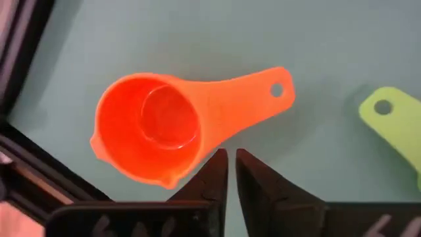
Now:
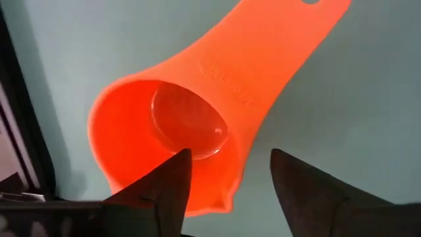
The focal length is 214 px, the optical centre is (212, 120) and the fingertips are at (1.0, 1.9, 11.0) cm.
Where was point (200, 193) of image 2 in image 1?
[157, 169]
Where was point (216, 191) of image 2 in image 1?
[168, 172]
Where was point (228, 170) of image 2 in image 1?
[183, 162]
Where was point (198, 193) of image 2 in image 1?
[154, 169]
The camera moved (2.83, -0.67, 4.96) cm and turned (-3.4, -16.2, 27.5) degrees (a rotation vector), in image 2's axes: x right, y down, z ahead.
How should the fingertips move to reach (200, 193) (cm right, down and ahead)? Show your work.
In image 1: (157, 169)
Lens distortion: small
Corrected for the turn = (157, 169) rotated by (3.4, 16.2, -27.5) degrees = (242, 161)
Disparity in x = 242 - 200 = 42 px
Pixels from centre = 242 - 212 = 30 px
Depth = (focal length · move right - pixels from centre · move ahead) / disparity = (214 · 2.83 - 30 · 4.96) / 42 = (605.62 - 148.8) / 42 = 456.82 / 42 = 10.9 cm
Right of the camera = (x - centre x) · depth / focal length = (200 - 212) · 10.9 / 214 = -0.6 cm
Down from the camera = (y - centre y) · depth / focal length = (193 - 120) · 10.9 / 214 = 3.7 cm
Offset = (right, down, depth) - fingertips = (-0.6, 3.7, 10.9) - (1.0, 1.9, 11.0) = (-1.6, 1.8, -0.1) cm
Between the fingers? maybe
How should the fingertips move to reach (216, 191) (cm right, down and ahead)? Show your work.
In image 1: (168, 172)
Lens distortion: small
Corrected for the turn = (168, 172) rotated by (3.4, 16.2, -27.5) degrees = (253, 159)
Disparity in x = 253 - 216 = 37 px
Pixels from centre = 253 - 212 = 41 px
Depth = (focal length · move right - pixels from centre · move ahead) / disparity = (214 · 2.83 - 41 · 4.96) / 37 = (605.62 - 203.36) / 37 = 402.26 / 37 = 10.9 cm
Right of the camera = (x - centre x) · depth / focal length = (216 - 212) · 10.9 / 214 = 0.2 cm
Down from the camera = (y - centre y) · depth / focal length = (191 - 120) · 10.9 / 214 = 3.6 cm
Offset = (right, down, depth) - fingertips = (0.2, 3.6, 10.9) - (1.0, 1.9, 11.0) = (-0.8, 1.7, -0.1) cm
Between the fingers? maybe
